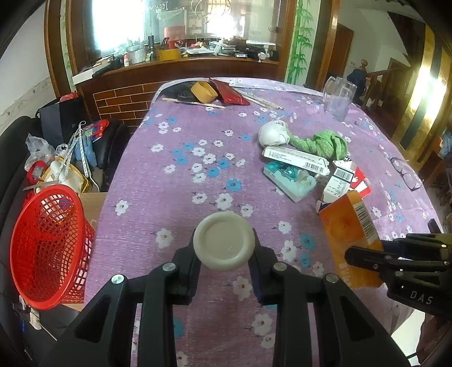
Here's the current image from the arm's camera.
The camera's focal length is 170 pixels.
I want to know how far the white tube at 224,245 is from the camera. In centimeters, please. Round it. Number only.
8

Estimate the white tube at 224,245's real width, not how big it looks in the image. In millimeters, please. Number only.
30

